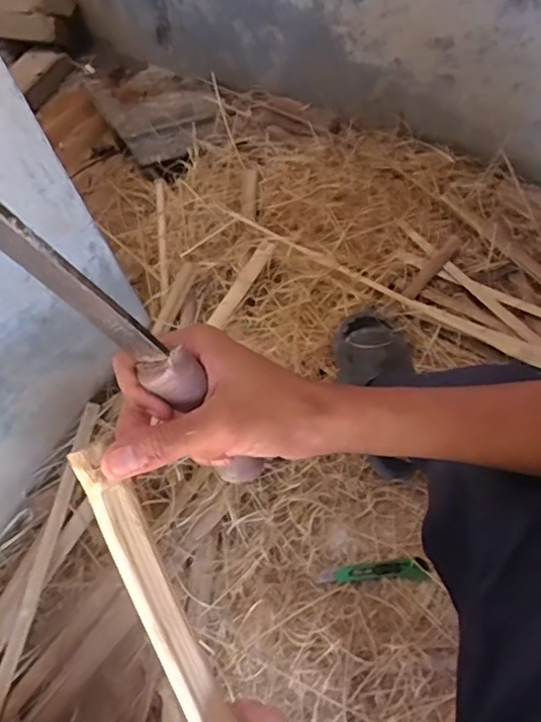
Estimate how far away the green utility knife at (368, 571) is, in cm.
88.9
